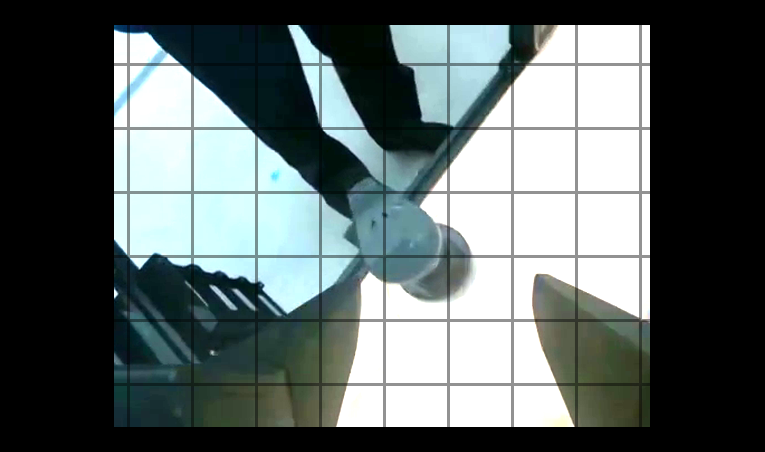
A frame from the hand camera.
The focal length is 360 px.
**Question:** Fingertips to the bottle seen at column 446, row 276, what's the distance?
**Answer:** around 0.021 metres

